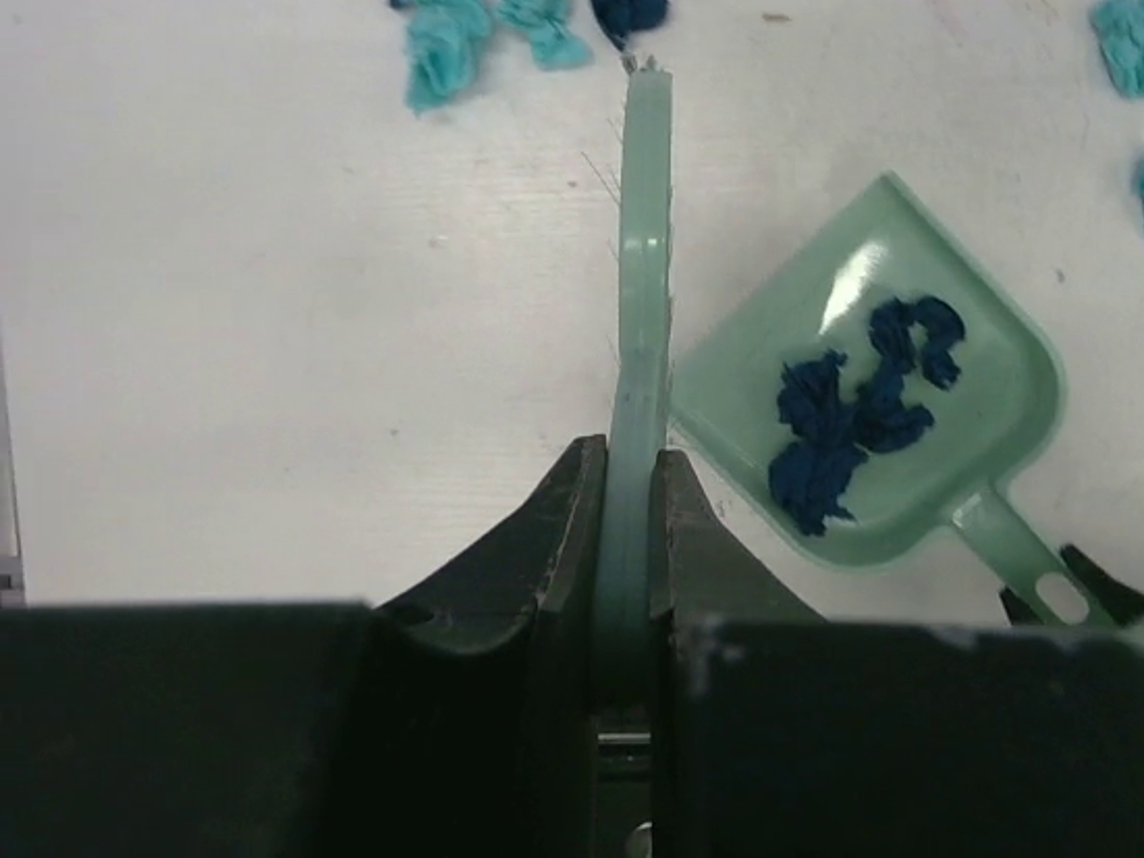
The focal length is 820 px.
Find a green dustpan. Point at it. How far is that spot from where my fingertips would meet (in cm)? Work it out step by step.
Where the fingertips would meet: at (632, 462), depth ≈ 14.9 cm
Green dustpan: at (883, 250), depth ≈ 38.5 cm
Ahead = object depth - fingertip depth = 38.5 - 14.9 = 23.6 cm
Right of the fingertips ≈ 11.0 cm
Down from the fingertips ≈ -7.3 cm
Distance = √(ahead² + right² + down²) = √(23.6² + 11.0² + (-7.3)²) = 27.0 cm
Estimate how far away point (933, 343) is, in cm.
37.0
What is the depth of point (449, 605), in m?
0.073
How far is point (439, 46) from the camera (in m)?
0.369
